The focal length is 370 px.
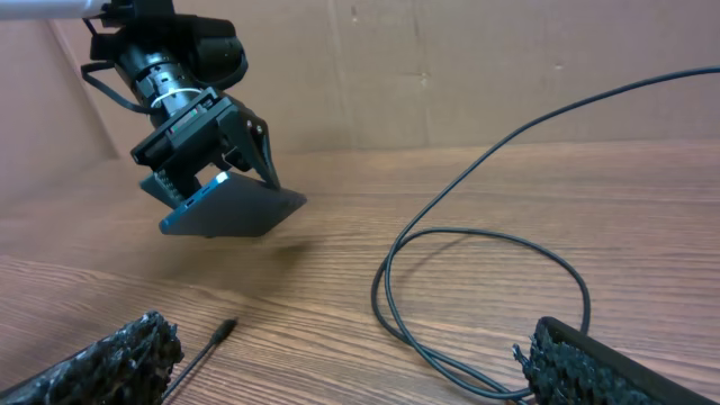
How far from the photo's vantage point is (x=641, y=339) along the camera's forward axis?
0.857ft

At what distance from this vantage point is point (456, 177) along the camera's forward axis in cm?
52.5

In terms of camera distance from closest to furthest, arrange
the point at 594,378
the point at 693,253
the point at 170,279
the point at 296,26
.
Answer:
the point at 594,378, the point at 693,253, the point at 170,279, the point at 296,26

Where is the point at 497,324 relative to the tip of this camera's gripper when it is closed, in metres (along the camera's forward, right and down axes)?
(0.201, 0.115, 0.066)

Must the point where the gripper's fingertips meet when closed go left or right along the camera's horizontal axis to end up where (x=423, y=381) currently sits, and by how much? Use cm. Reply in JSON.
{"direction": "right", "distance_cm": 4.9}

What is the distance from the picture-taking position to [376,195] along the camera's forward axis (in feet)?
1.718

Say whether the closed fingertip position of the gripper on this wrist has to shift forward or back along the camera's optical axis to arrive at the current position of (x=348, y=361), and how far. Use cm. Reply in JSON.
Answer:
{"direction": "forward", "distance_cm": 19.9}

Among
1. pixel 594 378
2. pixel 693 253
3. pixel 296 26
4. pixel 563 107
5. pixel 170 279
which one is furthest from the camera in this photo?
pixel 296 26

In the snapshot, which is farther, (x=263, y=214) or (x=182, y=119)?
(x=263, y=214)

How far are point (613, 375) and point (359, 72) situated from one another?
60.7 centimetres

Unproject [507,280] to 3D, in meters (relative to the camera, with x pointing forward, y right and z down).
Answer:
(0.334, 0.139, 0.073)

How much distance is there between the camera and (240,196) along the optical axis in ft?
0.999

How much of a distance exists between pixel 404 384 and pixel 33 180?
1.025m

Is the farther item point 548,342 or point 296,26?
point 296,26

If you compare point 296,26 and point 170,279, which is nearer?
point 170,279

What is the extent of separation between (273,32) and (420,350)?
0.583 metres

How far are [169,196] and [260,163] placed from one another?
3.50 inches

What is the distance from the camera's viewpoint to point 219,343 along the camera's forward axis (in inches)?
13.26

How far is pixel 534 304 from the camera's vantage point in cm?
30.6

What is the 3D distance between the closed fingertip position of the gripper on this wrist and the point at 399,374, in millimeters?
207

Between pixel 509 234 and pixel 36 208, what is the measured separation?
91.3 centimetres

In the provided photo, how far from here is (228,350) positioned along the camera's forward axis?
0.327 m

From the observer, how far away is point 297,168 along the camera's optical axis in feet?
2.193

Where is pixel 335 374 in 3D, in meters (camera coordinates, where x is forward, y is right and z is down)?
(0.285, -0.016, 0.136)

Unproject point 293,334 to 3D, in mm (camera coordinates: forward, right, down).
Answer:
(329, -57, 121)

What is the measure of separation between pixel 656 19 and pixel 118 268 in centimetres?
75.8

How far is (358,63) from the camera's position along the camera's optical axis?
611mm
